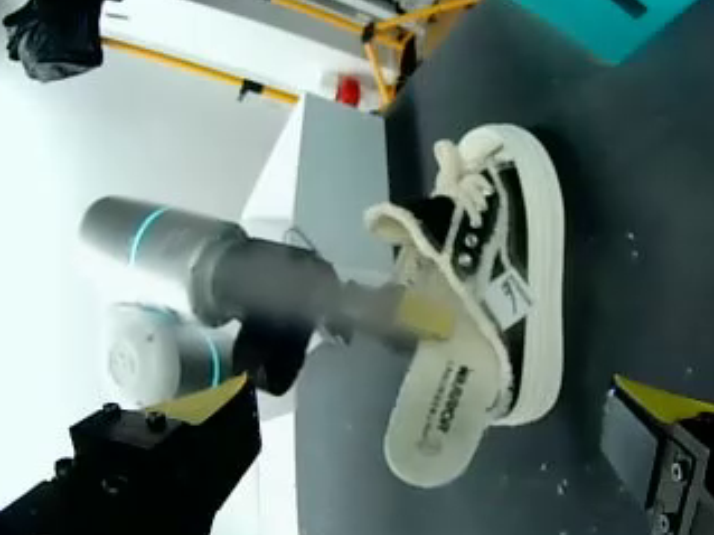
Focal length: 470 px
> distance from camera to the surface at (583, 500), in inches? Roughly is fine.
Around 11 inches
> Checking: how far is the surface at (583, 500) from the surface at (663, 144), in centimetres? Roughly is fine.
Around 26 centimetres
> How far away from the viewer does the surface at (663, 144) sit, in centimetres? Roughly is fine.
Around 27 centimetres
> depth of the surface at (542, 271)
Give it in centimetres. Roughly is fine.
Around 34 centimetres
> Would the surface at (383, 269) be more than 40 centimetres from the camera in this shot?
Yes
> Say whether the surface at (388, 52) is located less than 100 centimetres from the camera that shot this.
No
